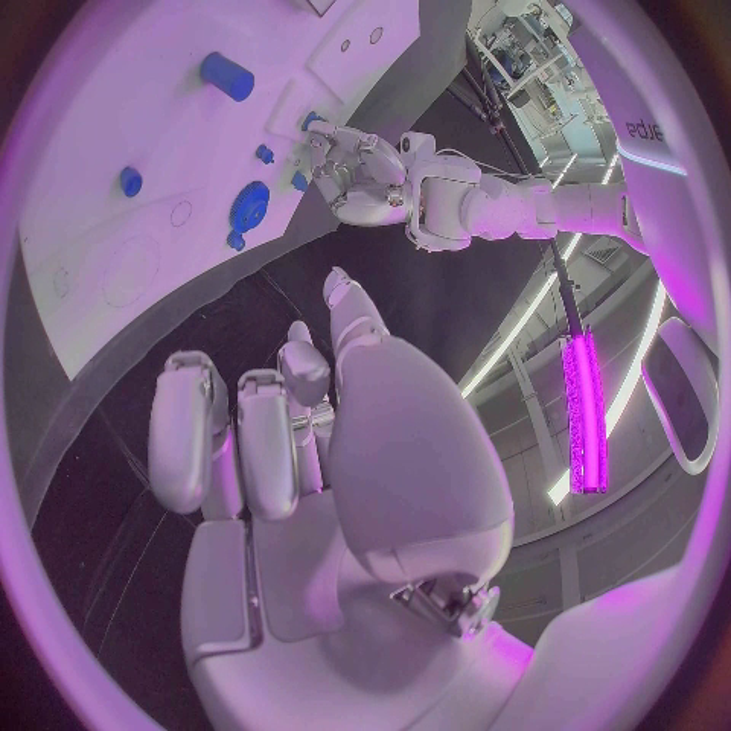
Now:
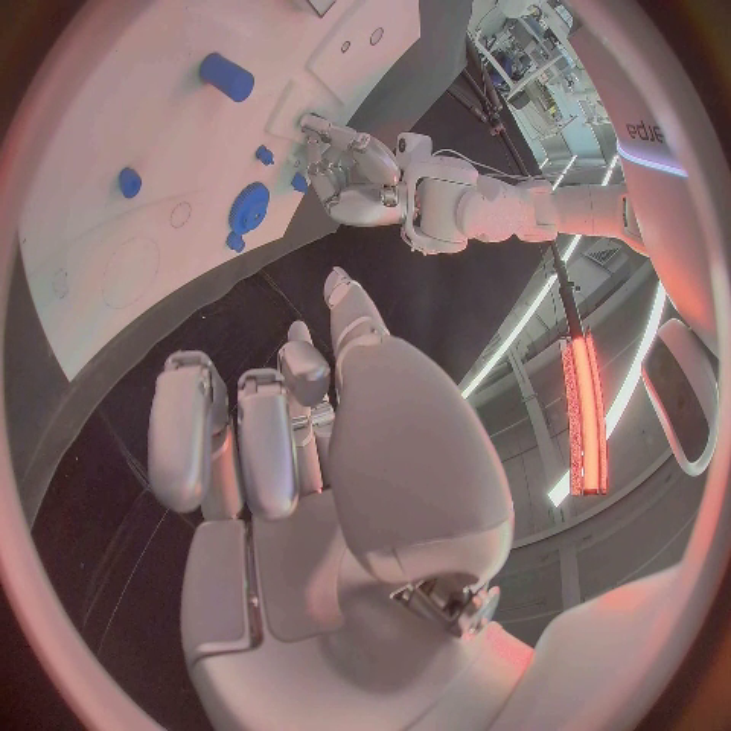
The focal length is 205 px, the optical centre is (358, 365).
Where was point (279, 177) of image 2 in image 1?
[279, 176]
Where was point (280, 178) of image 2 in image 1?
[281, 177]
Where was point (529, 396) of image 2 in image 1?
[529, 395]
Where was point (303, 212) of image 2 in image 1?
[303, 211]
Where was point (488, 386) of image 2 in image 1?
[488, 384]
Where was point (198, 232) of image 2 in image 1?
[199, 230]
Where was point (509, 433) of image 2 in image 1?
[509, 432]
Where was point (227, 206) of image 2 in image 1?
[228, 205]
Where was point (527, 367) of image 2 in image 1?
[527, 366]
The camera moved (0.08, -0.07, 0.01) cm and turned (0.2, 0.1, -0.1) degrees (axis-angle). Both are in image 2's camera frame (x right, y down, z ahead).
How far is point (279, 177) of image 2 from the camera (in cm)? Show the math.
Match in image 1: (279, 176)
Lens distortion: too large to triangulate
Depth by eye ≈ 23.1 cm
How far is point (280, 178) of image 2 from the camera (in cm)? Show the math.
Match in image 1: (281, 177)
Lens distortion: too large to triangulate
Depth by eye ≈ 23.6 cm
